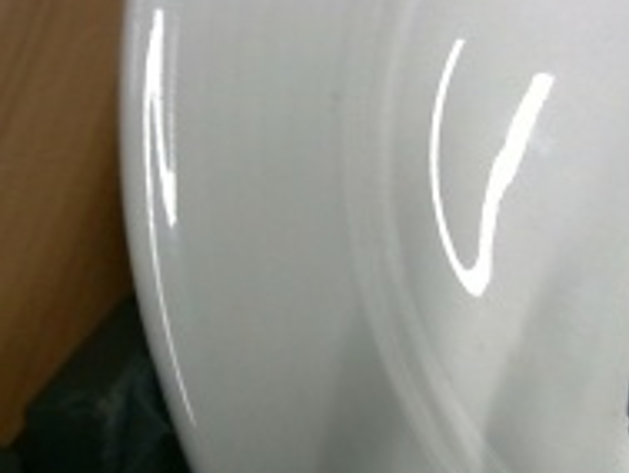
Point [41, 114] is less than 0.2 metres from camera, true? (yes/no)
Yes.

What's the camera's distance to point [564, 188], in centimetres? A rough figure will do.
~12 centimetres.

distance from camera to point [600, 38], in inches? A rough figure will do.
~5 inches.

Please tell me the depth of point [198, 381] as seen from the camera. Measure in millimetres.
~74 millimetres.

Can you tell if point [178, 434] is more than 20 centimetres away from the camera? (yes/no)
No.

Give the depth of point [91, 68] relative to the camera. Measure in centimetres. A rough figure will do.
~11 centimetres.

